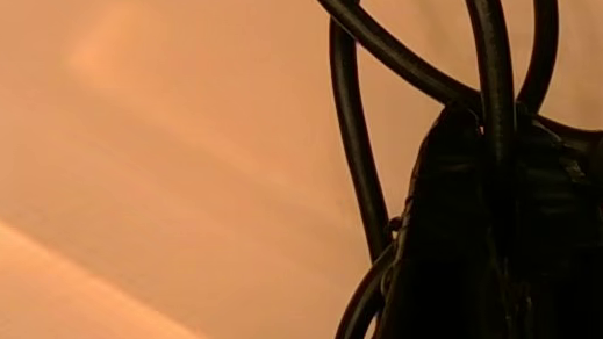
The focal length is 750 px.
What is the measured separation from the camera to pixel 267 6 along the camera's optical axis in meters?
0.199

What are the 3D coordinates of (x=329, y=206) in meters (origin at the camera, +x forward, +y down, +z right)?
(0.176, 0.009, 0.007)

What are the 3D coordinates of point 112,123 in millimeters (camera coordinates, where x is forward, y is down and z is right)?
(191, -11, -45)

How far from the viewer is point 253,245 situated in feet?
0.572

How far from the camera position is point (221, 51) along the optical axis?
195mm

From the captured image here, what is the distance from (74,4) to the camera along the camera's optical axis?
205mm

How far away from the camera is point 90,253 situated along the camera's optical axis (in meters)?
0.182

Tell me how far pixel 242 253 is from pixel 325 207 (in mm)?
22

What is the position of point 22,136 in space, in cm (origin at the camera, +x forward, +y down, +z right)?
(19.4, -0.8, -6.6)

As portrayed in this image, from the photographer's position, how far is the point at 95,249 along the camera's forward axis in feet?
0.596

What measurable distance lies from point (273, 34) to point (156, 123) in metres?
0.037

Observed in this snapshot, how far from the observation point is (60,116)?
0.639 feet

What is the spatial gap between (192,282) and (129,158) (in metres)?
0.035

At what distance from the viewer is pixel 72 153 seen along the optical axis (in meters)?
0.191

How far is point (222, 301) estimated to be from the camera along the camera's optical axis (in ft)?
0.561
